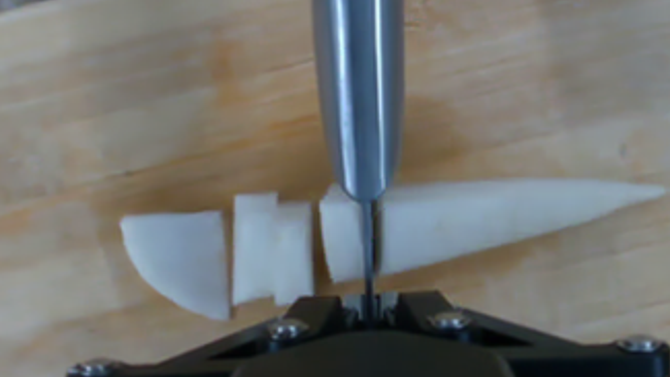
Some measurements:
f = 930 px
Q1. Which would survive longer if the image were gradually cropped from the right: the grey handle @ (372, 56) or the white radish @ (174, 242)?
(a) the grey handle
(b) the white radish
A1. b

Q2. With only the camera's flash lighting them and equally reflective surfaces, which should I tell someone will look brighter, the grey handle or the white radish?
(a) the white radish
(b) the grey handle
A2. b

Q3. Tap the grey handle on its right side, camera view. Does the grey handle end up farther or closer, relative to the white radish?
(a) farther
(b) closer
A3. b

